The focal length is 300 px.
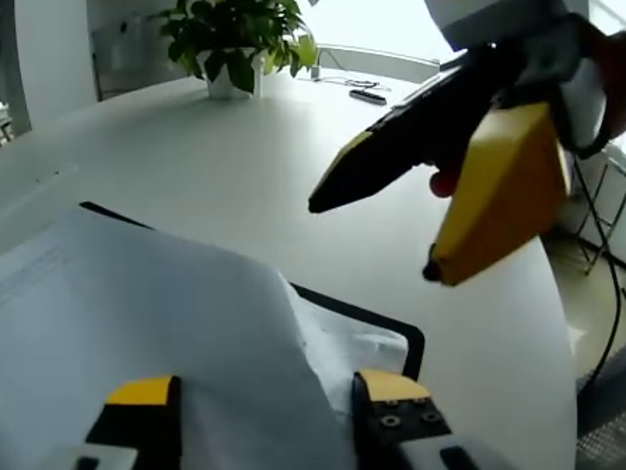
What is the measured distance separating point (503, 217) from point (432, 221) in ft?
0.700

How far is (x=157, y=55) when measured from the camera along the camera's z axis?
2151 millimetres

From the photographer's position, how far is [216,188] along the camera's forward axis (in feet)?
0.880

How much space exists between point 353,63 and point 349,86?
1.198 m

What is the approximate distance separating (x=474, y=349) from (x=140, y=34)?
3242 millimetres

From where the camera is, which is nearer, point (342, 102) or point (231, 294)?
point (231, 294)

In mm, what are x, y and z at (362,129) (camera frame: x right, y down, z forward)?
(85, -174, 465)

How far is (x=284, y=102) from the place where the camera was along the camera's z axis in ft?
1.971

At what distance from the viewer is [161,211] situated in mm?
229

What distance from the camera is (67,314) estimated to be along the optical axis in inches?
4.84

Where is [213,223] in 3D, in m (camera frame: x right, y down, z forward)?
(-0.077, -0.010, 0.222)

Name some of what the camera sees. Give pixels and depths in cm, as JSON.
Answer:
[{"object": "raised page", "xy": [163, 314], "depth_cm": 13.8}]

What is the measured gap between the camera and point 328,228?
0.752ft

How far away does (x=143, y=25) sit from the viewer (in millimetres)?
1972

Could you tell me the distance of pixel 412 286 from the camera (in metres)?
0.186

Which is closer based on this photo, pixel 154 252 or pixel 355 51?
pixel 154 252

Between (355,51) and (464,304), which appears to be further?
(355,51)

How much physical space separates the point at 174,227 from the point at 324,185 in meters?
0.137
